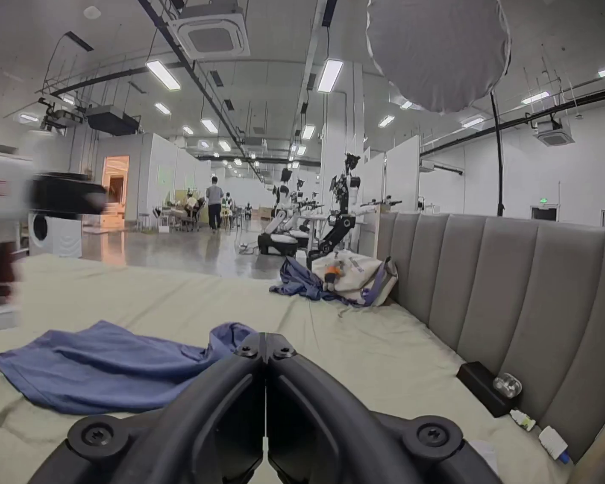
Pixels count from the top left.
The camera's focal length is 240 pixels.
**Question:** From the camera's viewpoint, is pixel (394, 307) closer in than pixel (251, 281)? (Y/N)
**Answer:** Y

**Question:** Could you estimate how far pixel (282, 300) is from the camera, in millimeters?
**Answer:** 866

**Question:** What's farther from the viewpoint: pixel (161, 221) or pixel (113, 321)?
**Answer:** pixel (161, 221)

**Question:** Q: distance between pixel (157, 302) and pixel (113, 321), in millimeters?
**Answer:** 189

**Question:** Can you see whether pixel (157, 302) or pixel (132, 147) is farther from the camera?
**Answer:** pixel (132, 147)

